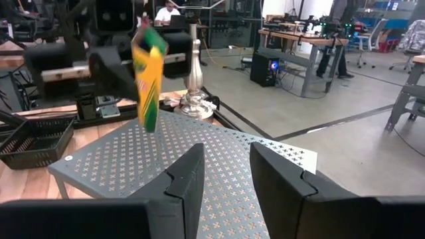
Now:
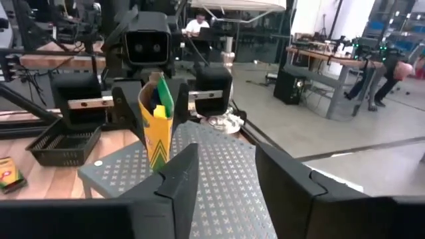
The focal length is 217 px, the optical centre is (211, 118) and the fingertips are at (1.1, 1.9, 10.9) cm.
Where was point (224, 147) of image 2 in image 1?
[200, 133]
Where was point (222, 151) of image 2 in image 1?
[199, 137]
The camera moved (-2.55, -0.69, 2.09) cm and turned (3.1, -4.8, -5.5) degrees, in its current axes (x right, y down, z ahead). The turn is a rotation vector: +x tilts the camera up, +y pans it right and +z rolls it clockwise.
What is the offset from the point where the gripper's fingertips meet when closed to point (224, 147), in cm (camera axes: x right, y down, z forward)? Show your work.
In image 1: (200, 133)
Lens distortion: small
Without the rotation = (200, 133) rotated by (-3.1, 4.8, 5.5) degrees = (216, 145)
Parallax in x = 216 - 224 = -8 px, too small to triangulate
Depth by eye ≈ 35.6 cm
Right of the camera = (x - centre x) × depth / focal length = (224 - 211) × 35.6 / 217 = 2.1 cm
Down from the camera = (y - centre y) × depth / focal length = (147 - 118) × 35.6 / 217 = 4.8 cm
From the fingertips = (right, down, depth) - fingertips = (2.1, 4.8, 35.6) - (1.1, 1.9, 10.9) = (1.0, 2.9, 24.7) cm
Is that point where the fingertips would close? no
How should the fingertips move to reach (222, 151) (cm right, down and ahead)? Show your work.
In image 1: (199, 137)
Lens distortion: small
Without the rotation = (199, 137) rotated by (-3.1, 4.8, 5.5) degrees = (215, 148)
Parallax in x = 215 - 222 = -7 px, too small to triangulate
Depth by eye ≈ 34.5 cm
Right of the camera ≈ 1.7 cm
Down from the camera ≈ 5.4 cm
From the fingertips = (right, down, depth) - fingertips = (1.7, 5.4, 34.5) - (1.1, 1.9, 10.9) = (0.6, 3.5, 23.6) cm
Is that point where the fingertips would close? no
